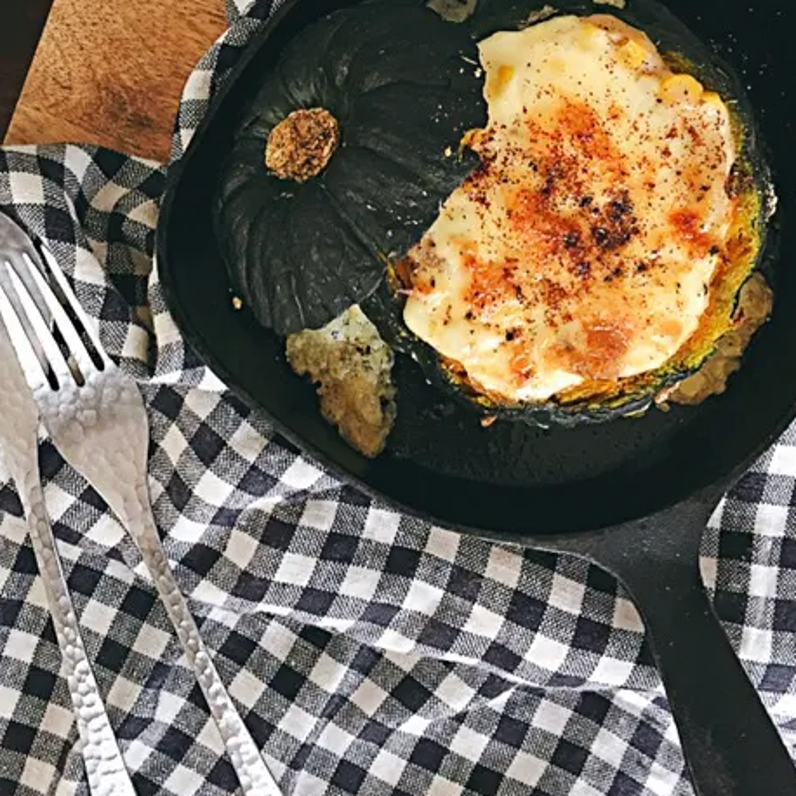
sensor-to-melted cheese distance (millimetres)	537
camera range to the roasted pumpkin (millimetres)	522
distance between the brown crumb piece seen at (348, 378) and the roasted pumpkin seen at (346, 159) (millimetres)	82
point-to-point distance the melted cheese seen at (576, 218)–the surface at (372, 219) (millimetres)	57
spatial distance the surface at (529, 475) to the surface at (127, 70) (millimetres)	165
the brown crumb piece seen at (348, 378) camera range (millimetres)	578
farther one between the surface at (372, 219) and the surface at (127, 70)	surface at (127, 70)
